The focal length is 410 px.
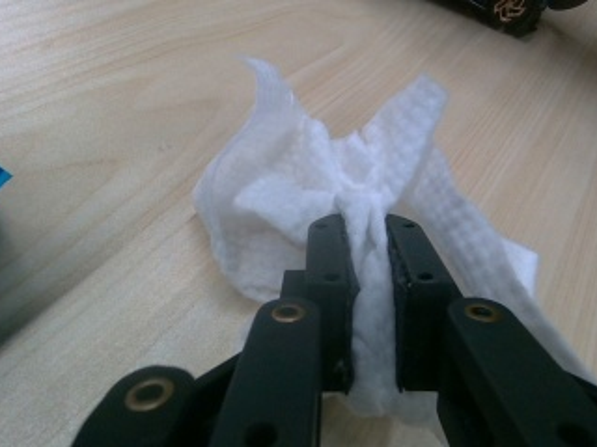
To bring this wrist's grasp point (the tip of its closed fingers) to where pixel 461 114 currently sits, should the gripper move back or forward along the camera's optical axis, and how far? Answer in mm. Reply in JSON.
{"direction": "forward", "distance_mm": 63}

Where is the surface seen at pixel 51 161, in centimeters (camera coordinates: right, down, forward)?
(-6.9, -1.8, 11.7)

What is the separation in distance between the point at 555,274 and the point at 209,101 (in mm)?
138

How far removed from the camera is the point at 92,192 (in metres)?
0.116

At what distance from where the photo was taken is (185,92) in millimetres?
143

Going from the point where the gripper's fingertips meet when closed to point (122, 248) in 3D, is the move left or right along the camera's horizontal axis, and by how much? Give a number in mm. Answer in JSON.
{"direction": "left", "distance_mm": 63}

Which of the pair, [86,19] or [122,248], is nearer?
[122,248]

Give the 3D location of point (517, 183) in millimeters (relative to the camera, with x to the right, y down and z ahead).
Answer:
(90, -17, 161)

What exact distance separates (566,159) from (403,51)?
9.1 cm

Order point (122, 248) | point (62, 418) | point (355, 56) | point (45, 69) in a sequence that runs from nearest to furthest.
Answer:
point (62, 418) → point (122, 248) → point (45, 69) → point (355, 56)

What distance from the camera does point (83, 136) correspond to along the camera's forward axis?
12.4cm

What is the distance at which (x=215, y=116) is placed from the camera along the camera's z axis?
0.140m

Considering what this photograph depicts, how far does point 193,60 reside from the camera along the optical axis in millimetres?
152

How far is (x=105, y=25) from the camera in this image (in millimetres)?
150

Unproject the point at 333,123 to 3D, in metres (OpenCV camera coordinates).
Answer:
(0.013, -0.038, 0.152)

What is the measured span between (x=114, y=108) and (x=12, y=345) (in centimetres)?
7.5

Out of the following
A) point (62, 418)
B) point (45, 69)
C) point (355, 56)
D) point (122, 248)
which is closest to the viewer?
point (62, 418)

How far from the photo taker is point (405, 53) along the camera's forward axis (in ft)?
0.621

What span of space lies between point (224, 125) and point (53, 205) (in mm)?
57

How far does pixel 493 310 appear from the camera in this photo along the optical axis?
0.215 feet

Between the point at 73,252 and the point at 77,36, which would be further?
the point at 77,36

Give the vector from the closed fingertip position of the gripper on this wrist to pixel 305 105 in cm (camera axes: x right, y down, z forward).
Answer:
(-1.4, -5.3, 4.1)

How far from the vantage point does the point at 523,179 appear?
16.3cm

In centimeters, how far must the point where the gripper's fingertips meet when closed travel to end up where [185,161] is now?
6.0

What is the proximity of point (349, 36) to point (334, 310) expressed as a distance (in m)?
0.152

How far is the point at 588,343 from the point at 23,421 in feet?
0.524

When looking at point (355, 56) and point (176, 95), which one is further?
point (355, 56)
